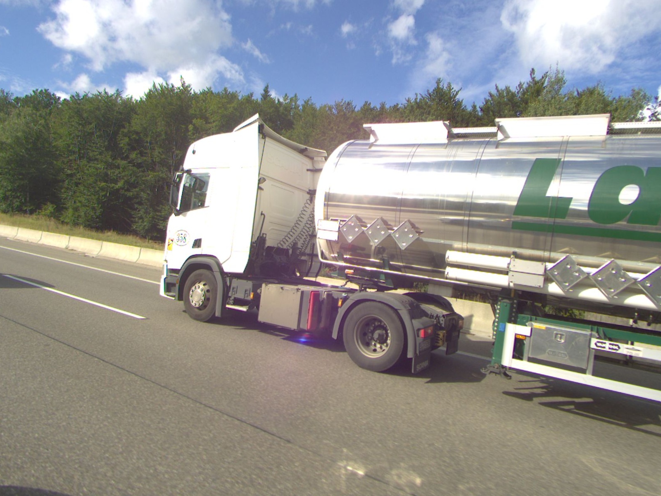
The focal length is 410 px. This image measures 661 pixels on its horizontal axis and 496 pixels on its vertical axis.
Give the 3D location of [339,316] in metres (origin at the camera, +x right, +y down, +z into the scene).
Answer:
(0.14, 1.04, 6.36)

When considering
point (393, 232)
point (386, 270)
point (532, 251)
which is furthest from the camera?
point (386, 270)

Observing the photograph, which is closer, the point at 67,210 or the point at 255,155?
the point at 255,155

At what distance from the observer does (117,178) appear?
57.5 m

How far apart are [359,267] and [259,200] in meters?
2.14

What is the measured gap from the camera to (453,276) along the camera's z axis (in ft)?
20.3

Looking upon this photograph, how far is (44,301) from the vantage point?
25.6 ft

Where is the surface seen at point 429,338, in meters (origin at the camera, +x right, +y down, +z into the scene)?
(1.40, 1.23, 5.71)

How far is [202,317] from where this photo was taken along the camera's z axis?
8.29 meters

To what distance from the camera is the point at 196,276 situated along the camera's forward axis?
8084 millimetres

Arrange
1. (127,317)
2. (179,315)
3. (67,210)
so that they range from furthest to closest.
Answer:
(67,210) > (179,315) > (127,317)

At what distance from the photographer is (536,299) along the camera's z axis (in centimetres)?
544

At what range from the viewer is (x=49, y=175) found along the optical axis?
216 ft

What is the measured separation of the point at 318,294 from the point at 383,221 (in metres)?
1.53

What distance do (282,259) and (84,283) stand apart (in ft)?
24.0

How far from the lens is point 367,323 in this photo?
6807mm

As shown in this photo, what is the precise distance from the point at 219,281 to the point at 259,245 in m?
1.35

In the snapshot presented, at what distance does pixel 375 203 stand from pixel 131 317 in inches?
187

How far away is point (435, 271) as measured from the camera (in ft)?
19.0

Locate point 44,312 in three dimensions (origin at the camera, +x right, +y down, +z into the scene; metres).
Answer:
(-4.84, 1.05, 6.88)

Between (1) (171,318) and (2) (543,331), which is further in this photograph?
(1) (171,318)

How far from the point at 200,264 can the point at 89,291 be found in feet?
12.7

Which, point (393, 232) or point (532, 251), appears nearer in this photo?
point (532, 251)
